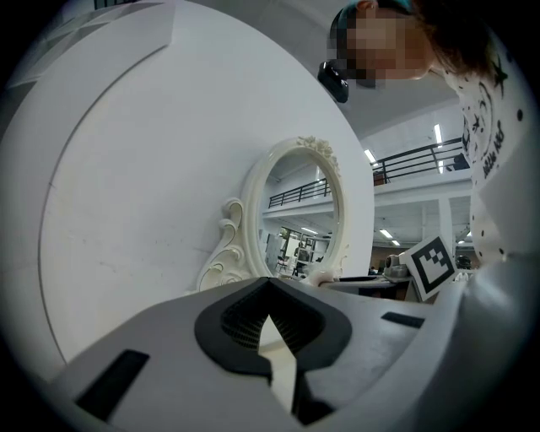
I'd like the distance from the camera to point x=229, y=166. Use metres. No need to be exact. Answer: about 0.38m
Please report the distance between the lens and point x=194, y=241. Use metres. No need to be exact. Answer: about 0.33m
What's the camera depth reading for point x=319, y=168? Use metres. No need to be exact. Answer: about 0.58m
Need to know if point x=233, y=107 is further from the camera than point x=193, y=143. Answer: yes
